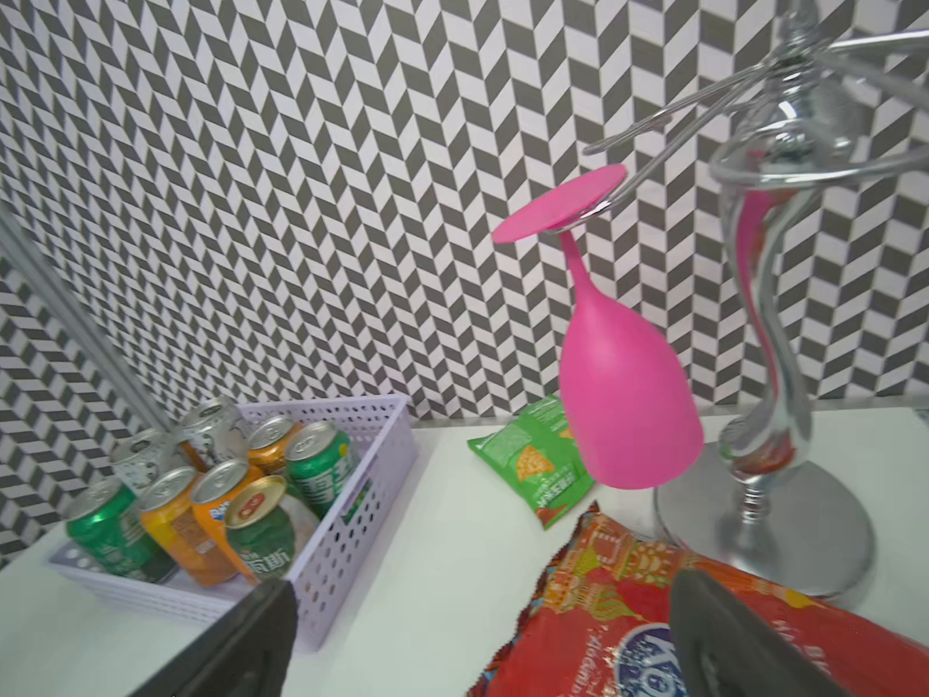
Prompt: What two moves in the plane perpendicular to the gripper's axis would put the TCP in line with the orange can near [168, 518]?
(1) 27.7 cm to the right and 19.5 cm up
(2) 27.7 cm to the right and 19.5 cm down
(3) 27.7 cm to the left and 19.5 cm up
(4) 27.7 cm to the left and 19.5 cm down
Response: (4) 27.7 cm to the left and 19.5 cm down

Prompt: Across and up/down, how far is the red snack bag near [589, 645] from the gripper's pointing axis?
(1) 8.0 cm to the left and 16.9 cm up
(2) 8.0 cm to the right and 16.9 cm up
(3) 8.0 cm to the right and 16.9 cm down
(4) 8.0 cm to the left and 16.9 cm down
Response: (3) 8.0 cm to the right and 16.9 cm down

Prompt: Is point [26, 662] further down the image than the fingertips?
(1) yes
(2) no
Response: (1) yes

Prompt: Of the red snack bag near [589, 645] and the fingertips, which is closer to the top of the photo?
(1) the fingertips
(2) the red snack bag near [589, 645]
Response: (1) the fingertips

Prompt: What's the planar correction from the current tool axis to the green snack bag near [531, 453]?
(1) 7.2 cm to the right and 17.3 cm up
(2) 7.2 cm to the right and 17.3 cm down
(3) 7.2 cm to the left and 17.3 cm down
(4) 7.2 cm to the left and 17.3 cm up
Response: (2) 7.2 cm to the right and 17.3 cm down

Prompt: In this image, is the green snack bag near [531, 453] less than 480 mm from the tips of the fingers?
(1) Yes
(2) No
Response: (1) Yes

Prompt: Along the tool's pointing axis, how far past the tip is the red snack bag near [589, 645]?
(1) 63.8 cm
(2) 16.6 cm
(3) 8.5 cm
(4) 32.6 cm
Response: (3) 8.5 cm

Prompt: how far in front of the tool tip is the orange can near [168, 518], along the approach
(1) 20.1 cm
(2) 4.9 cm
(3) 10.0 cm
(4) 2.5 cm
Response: (1) 20.1 cm

